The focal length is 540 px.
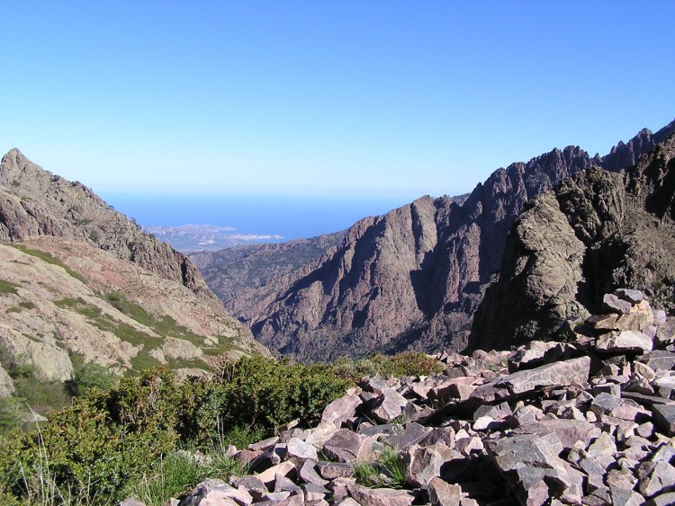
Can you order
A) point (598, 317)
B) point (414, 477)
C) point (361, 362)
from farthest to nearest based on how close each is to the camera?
1. point (361, 362)
2. point (598, 317)
3. point (414, 477)

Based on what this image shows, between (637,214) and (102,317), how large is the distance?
64.6 metres

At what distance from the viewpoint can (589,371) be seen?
35.4ft

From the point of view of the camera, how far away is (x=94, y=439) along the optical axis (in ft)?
29.6

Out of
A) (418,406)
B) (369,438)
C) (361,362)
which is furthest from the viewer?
(361,362)

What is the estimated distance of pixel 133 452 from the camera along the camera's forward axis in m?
8.35

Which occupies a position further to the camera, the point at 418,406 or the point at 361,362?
the point at 361,362

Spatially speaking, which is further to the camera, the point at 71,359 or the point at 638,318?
the point at 71,359

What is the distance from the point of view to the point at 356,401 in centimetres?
1120

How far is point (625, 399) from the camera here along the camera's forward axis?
8.47m

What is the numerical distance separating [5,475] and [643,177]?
5850 cm

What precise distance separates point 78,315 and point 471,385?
66011mm

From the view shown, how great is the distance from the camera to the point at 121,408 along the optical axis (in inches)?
490

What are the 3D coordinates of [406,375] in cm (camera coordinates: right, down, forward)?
(219, 389, 1722)

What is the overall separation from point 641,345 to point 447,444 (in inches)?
218

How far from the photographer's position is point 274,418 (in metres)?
11.7

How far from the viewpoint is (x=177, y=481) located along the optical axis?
8.27 meters

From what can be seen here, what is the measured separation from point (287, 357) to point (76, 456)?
8.76 meters

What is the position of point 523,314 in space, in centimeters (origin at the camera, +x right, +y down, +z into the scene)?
(1316, 433, 3838)

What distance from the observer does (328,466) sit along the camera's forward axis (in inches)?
305

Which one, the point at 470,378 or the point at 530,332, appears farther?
the point at 530,332

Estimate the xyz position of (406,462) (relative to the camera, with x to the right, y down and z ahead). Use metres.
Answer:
(0.91, 2.76, 7.14)

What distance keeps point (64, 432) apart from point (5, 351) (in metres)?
44.7
